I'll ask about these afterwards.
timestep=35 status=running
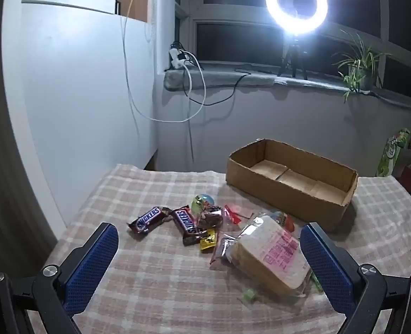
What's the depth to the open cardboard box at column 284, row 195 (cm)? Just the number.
36.7

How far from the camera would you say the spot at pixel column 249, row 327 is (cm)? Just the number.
20.2

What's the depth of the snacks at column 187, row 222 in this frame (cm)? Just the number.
34.4

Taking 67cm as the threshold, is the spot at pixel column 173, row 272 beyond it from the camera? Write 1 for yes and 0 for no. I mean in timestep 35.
0

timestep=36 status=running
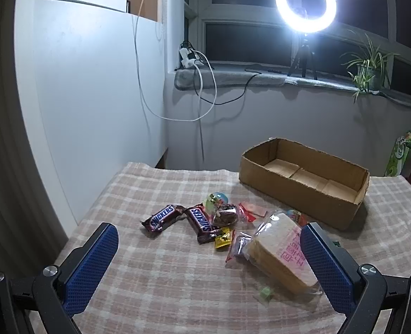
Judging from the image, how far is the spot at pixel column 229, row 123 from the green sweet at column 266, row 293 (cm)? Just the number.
71.0

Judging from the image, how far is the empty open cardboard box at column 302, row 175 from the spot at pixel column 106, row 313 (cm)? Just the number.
48.2

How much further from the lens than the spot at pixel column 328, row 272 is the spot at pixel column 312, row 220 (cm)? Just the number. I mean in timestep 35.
27.6

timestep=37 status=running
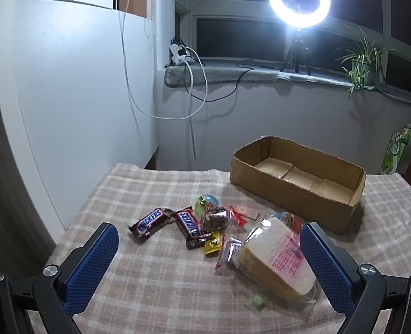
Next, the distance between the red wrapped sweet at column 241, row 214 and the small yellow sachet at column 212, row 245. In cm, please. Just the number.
9.1

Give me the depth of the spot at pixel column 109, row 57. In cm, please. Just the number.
43.5

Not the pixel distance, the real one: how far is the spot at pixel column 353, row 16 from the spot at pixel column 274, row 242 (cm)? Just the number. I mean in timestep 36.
182.7

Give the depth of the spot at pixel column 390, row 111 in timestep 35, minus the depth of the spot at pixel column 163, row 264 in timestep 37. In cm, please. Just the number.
44.6

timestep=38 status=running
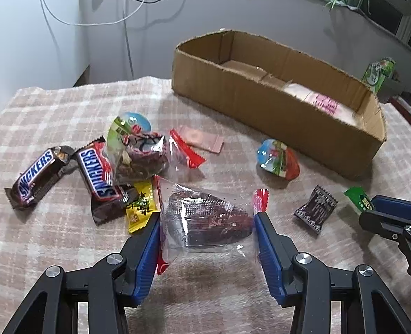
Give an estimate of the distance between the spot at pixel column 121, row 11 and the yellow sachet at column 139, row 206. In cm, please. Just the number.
62.5

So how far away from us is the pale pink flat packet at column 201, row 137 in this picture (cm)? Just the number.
21.4

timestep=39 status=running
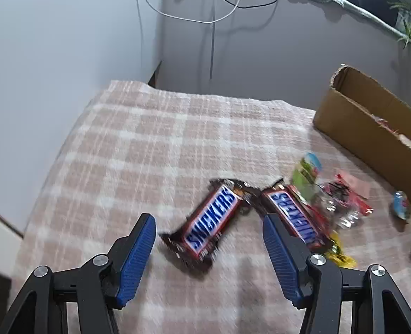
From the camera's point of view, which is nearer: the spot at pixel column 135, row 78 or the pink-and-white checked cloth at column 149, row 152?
pink-and-white checked cloth at column 149, row 152

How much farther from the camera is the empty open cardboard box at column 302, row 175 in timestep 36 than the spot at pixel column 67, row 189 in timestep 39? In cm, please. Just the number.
32.6

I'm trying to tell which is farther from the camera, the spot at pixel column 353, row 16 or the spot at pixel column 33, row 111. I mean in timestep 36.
spot at pixel column 353, row 16

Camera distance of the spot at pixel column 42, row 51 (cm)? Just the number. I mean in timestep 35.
23.0

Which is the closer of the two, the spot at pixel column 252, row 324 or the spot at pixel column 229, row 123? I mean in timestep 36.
spot at pixel column 252, row 324

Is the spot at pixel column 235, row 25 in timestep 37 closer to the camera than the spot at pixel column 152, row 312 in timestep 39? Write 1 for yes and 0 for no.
0

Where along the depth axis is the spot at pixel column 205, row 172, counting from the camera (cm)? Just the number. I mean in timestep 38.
19.3

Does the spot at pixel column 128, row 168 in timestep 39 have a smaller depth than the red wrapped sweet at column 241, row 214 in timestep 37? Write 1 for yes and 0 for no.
1

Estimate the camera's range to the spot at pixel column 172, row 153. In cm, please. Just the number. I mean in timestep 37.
93.4

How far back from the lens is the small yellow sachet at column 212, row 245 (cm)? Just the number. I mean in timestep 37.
30.4

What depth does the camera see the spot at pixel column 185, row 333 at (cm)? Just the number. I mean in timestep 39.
10.7

